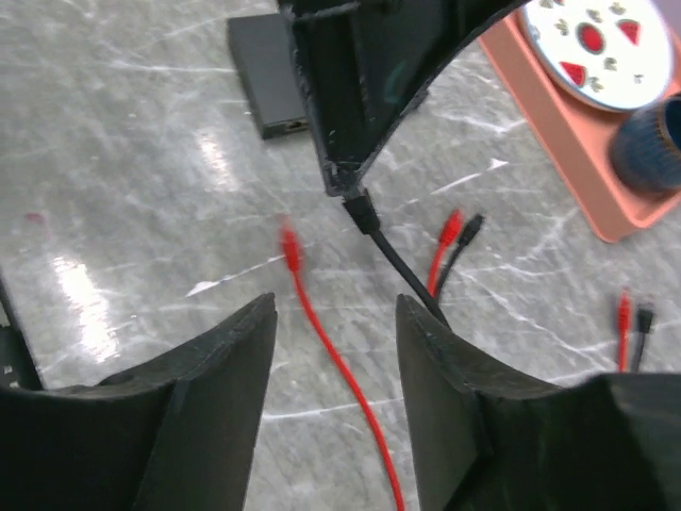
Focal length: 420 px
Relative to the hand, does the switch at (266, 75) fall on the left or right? Left, no doubt.
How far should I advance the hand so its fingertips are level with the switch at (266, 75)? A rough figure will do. About 0.25 m.
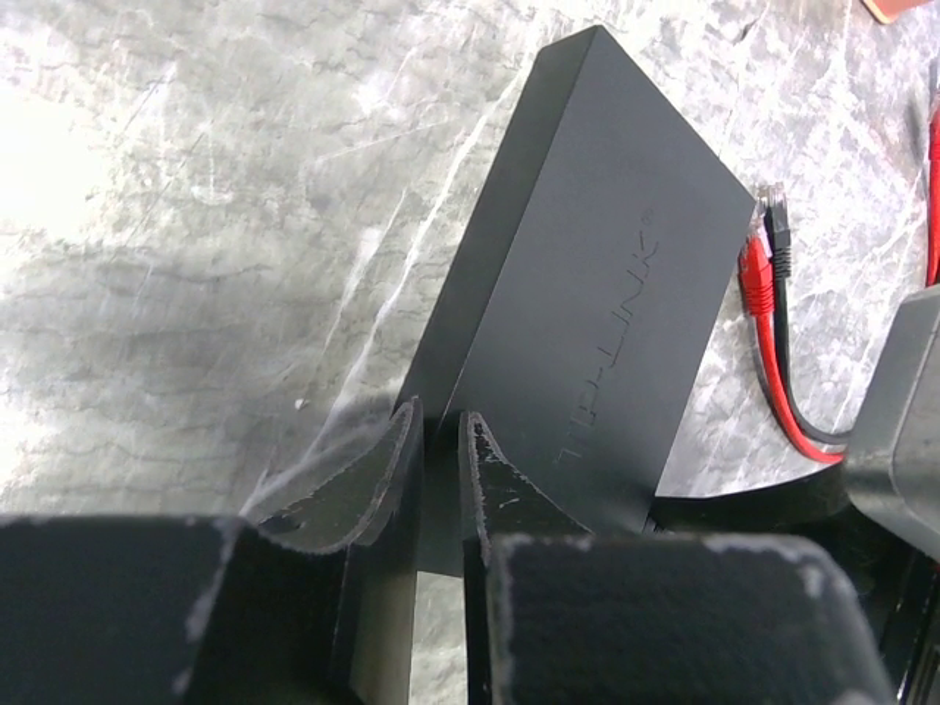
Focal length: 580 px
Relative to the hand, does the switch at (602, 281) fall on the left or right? Right, no doubt.
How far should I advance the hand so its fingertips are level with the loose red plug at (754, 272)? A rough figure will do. About 0.11 m.
